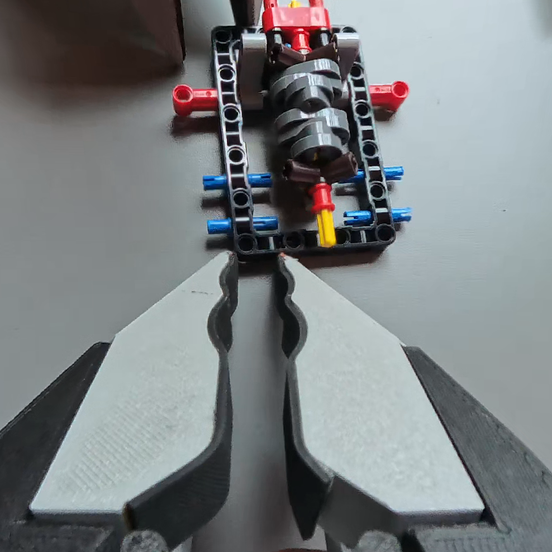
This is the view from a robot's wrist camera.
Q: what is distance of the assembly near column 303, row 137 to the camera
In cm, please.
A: approx. 13.9 centimeters
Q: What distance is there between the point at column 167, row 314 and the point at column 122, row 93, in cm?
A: approx. 10.6 centimeters
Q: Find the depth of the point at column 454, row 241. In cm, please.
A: approx. 16.8 centimeters
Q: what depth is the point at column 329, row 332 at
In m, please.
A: approx. 0.099 meters
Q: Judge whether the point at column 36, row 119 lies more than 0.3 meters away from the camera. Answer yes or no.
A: no
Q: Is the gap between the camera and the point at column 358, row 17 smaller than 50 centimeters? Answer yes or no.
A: yes
